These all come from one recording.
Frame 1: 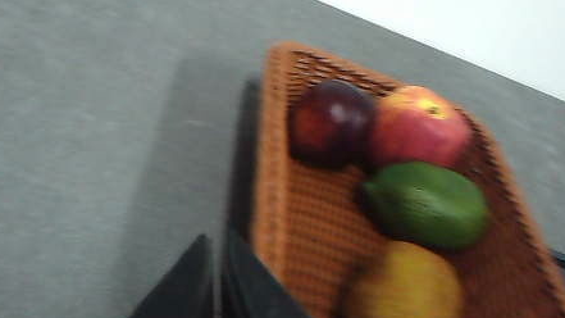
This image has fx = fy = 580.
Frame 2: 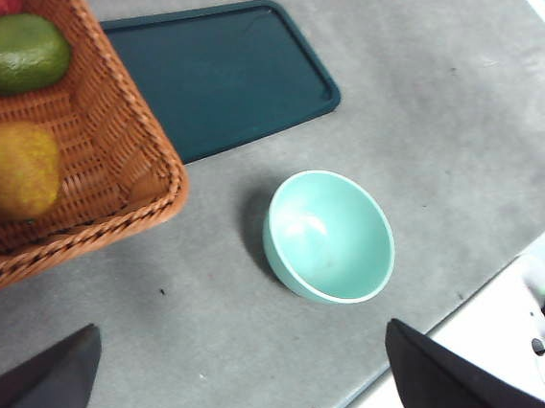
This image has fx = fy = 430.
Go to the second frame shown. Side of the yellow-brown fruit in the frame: left.
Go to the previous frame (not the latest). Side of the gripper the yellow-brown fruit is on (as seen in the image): right
